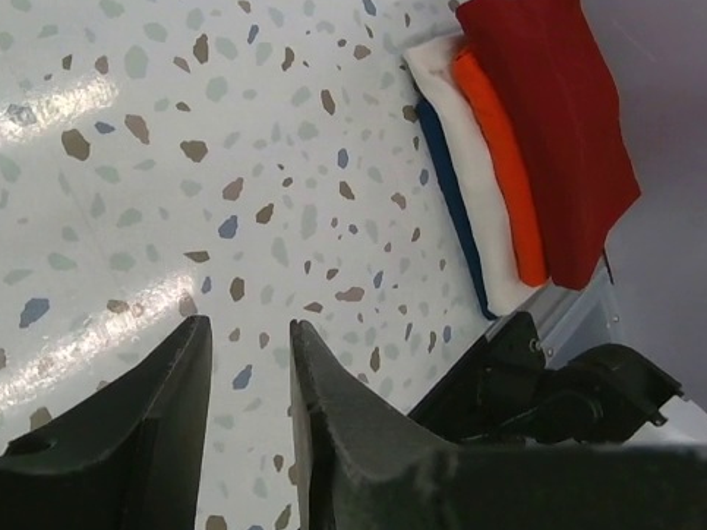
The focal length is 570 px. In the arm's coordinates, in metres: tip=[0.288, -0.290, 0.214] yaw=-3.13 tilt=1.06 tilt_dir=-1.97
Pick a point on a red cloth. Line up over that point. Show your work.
Red cloth: at (536, 47)
Going straight down, the gripper lands at: (47, 303)
Gap right in the picture: about 0.351 m
Gap up in the picture: about 0.203 m
Picture right, in the arm's axes = (cos(yaw), sin(yaw)) = (cos(-3.13), sin(-3.13)) = (-1.000, -0.012)
Picture up, in the arm's axes = (-sin(yaw), cos(yaw)) = (0.012, -1.000)
Move = gap right * picture right + gap up * picture up = 0.351 * (-1.000, -0.012) + 0.203 * (0.012, -1.000) = (-0.349, -0.207) m
New position = tip + move = (0.288, -0.290) + (-0.349, -0.207) = (-0.061, -0.497) m
Distance to move = sqrt((-0.349)^2 + (-0.207)^2) = 0.406 m
Lined up before the move (within 0.02 m)? 0.406 >= 0.02, so no
